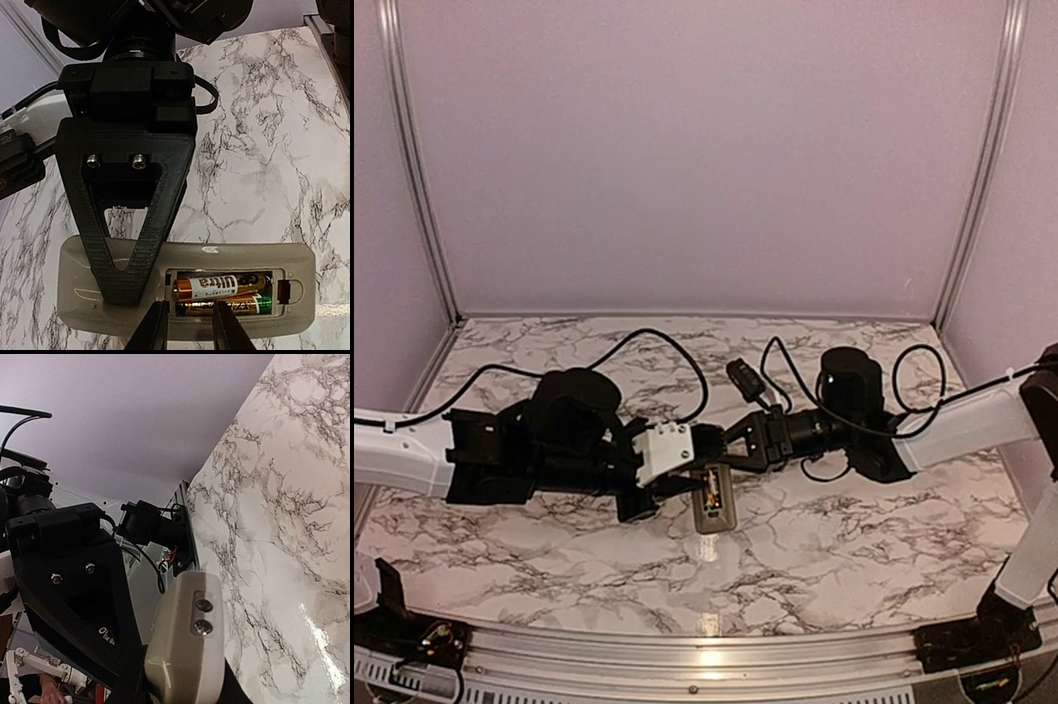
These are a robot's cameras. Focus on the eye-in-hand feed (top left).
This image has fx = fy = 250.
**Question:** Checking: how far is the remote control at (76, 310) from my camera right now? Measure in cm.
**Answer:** Roughly 10.1cm.

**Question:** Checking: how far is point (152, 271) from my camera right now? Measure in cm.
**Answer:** Roughly 10.7cm.

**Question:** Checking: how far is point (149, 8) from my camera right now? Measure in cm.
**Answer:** Roughly 16.0cm.

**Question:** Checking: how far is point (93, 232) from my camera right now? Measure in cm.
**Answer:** Roughly 10.3cm.

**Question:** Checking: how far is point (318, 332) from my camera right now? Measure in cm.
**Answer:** Roughly 18.3cm.

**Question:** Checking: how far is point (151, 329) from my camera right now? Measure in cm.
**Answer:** Roughly 7.0cm.

